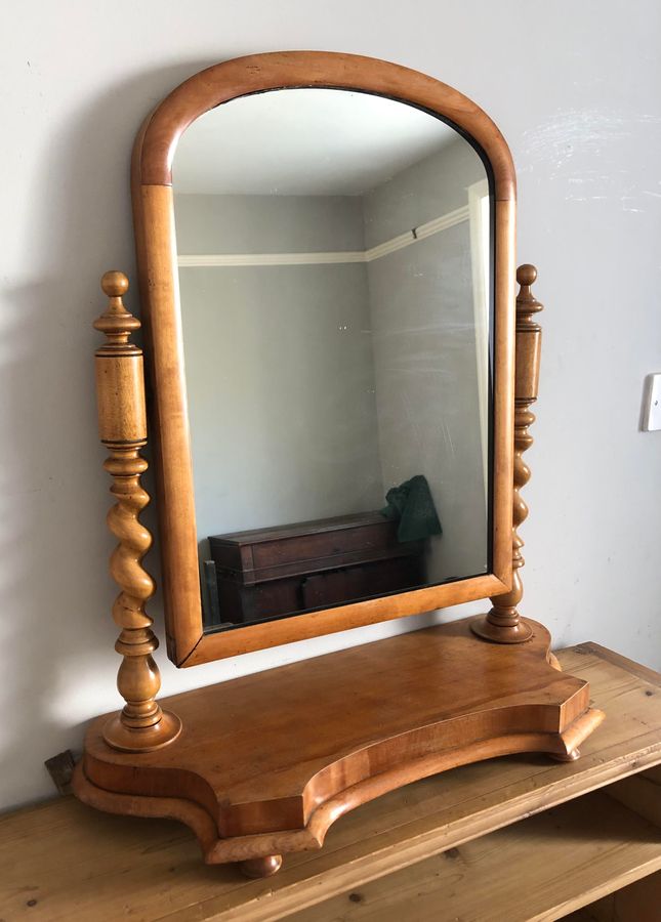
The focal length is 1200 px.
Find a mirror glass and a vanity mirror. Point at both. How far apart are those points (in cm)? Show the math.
Mirror glass: at (333, 350), depth ≈ 136.8 cm
Vanity mirror: at (322, 452), depth ≈ 137.8 cm
Difference across the image ≈ 11.6 cm
Depth difference = 137.8 - 136.8 = 1.0 cm
Distance = √(difference across the image² + depth difference²) = √(11.6² + 1.0²) = 11.6 cm
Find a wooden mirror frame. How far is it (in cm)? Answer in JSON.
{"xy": [172, 348], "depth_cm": 125.6}
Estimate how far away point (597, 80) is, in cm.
155.9
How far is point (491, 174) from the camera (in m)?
1.423
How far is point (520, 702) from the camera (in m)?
1.334
